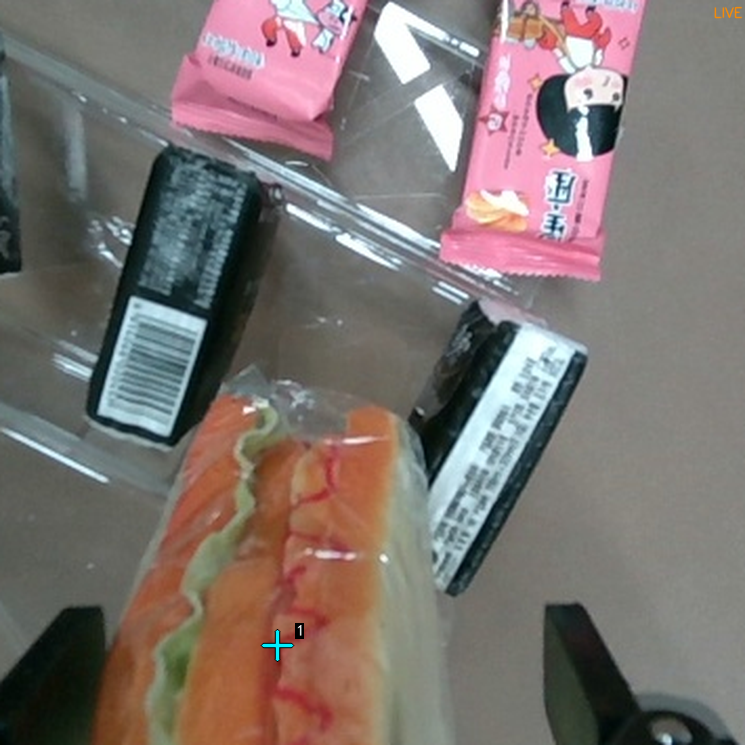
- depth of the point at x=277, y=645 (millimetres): 131
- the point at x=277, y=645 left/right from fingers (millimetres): 7 to the left
